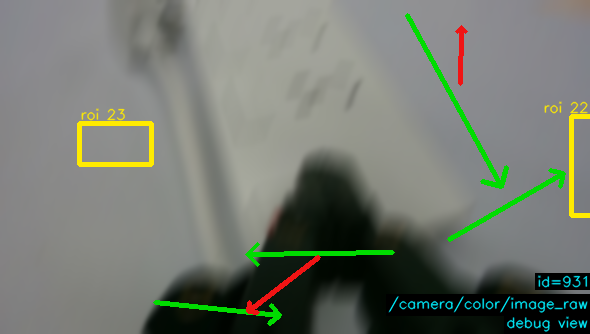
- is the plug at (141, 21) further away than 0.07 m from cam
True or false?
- True
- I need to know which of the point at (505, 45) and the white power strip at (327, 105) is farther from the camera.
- The point at (505, 45)
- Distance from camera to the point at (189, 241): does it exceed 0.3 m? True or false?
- False
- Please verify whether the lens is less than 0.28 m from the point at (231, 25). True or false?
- True
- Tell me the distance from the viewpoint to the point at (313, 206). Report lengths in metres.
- ~0.078 m
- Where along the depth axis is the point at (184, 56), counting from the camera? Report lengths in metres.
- ~0.187 m
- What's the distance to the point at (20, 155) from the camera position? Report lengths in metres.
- ~0.146 m
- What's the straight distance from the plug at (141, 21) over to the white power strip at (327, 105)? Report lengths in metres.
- ~0.113 m
